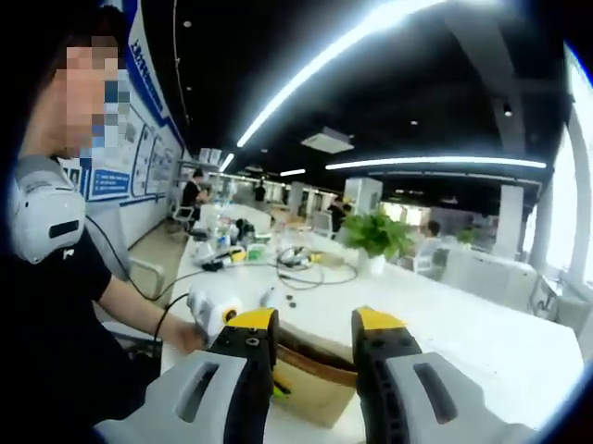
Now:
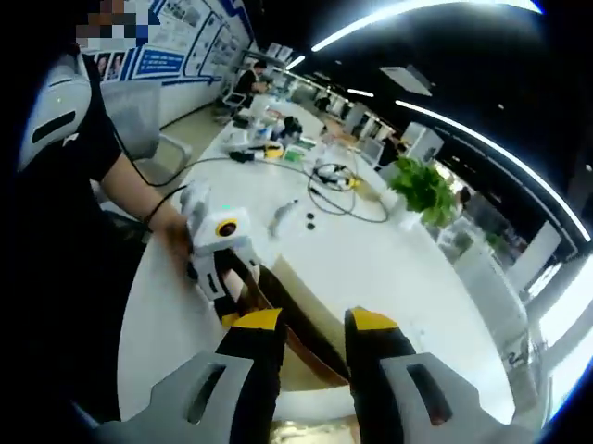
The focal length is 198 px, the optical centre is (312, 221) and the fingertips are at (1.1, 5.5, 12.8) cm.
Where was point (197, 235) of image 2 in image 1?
[209, 326]
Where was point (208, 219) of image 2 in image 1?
[215, 310]
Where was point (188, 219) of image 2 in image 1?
[198, 318]
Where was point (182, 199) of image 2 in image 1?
[190, 302]
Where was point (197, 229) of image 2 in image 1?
[208, 321]
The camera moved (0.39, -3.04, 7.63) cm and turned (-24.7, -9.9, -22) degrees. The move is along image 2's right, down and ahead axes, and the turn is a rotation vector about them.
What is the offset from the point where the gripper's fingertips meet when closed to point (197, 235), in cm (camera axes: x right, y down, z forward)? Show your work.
In image 1: (209, 326)
Lens distortion: too large to triangulate
Depth ~ 18.6 cm
Right of the camera ~ -12.3 cm
Down from the camera ~ 1.5 cm
From the fingertips = (right, down, depth) - fingertips = (-12.3, 1.5, 18.6) - (1.1, 5.5, 12.8) = (-13.4, -4.0, 5.8) cm
Between the fingers? no
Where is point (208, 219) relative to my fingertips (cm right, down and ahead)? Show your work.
In image 1: (215, 310)
Lens distortion: too large to triangulate
Depth ~ 18.3 cm
Right of the camera ~ -10.8 cm
Down from the camera ~ -0.2 cm
From the fingertips = (right, down, depth) - fingertips = (-10.8, -0.2, 18.3) - (1.1, 5.5, 12.8) = (-11.9, -5.7, 5.5) cm
Between the fingers? no
